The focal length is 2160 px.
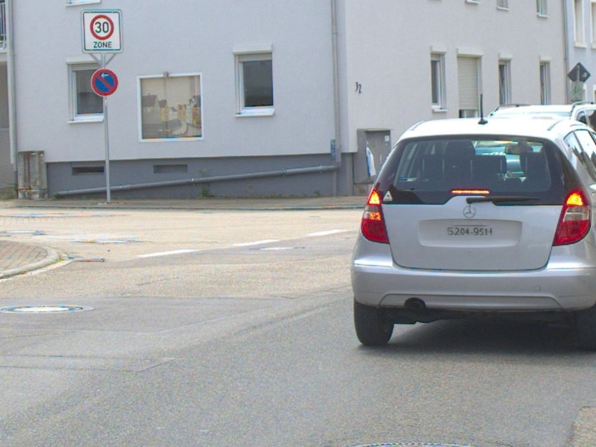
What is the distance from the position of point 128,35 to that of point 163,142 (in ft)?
8.98

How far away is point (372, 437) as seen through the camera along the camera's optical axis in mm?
10978

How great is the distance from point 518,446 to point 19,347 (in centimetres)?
541

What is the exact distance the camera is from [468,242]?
14.4 meters

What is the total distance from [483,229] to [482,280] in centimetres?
33

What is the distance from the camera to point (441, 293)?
14400 millimetres

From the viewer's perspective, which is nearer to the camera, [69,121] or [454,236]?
[454,236]

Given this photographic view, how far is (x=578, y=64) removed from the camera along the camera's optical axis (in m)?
58.2

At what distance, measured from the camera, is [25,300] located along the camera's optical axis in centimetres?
1935

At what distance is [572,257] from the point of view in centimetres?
1420

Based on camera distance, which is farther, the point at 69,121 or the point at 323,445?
the point at 69,121

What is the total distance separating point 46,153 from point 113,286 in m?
28.1

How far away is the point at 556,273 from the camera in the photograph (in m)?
14.3

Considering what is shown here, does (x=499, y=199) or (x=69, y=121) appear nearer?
(x=499, y=199)

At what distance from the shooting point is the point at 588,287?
1417cm

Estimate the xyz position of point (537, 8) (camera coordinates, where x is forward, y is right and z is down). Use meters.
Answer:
(55.18, 6.09, -5.44)

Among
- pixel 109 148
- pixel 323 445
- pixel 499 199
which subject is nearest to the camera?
pixel 323 445

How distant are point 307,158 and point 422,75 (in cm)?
366

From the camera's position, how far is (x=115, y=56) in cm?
4754

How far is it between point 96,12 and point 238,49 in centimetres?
383

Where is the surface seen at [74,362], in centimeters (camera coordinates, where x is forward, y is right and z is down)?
(1420, -147, 90)

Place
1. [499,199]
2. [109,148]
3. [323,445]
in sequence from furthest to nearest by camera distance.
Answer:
[109,148]
[499,199]
[323,445]

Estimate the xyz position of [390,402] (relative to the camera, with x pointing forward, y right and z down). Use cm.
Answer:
(1234, 53, 101)
